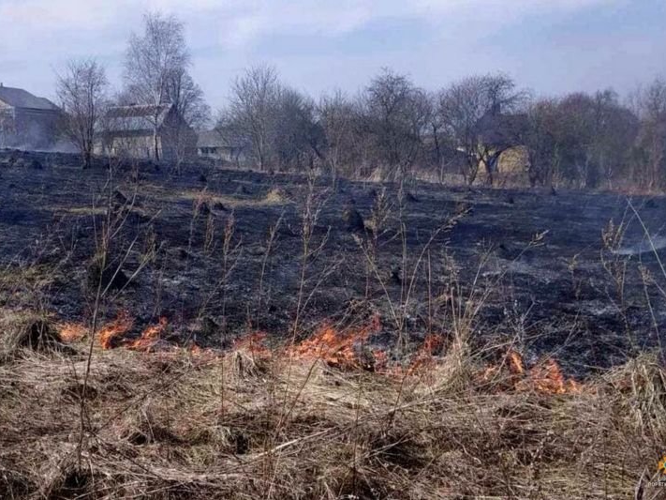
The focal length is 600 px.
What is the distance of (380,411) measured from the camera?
10.6ft

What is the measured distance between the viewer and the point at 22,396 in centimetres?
350

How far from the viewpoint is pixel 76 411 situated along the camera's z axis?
10.9 feet

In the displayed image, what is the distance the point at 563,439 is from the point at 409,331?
284 centimetres

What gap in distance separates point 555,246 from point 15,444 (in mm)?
10524

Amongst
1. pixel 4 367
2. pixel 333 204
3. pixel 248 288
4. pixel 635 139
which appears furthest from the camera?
pixel 635 139

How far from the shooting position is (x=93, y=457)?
9.27ft

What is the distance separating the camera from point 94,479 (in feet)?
8.91

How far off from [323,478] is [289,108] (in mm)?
28169

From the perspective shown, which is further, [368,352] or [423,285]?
[423,285]

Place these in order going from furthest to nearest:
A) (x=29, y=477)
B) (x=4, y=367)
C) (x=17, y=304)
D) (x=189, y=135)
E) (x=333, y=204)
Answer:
(x=189, y=135), (x=333, y=204), (x=17, y=304), (x=4, y=367), (x=29, y=477)

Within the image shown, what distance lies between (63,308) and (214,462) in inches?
148

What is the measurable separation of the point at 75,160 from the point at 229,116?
12.5m

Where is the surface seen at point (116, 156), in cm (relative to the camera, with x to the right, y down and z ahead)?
(-440, -191, 1210)

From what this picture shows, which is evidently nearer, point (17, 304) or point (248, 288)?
point (17, 304)

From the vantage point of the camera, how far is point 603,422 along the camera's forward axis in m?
3.06

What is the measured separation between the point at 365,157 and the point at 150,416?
866 inches

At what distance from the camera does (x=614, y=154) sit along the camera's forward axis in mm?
24432

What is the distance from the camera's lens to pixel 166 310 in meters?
6.16

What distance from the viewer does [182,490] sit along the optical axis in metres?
2.68

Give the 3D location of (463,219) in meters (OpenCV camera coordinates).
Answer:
(3.14, -0.72, 14.45)

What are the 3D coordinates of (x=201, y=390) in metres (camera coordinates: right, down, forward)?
(-0.81, 0.87, 3.67)

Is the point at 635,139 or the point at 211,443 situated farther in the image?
the point at 635,139
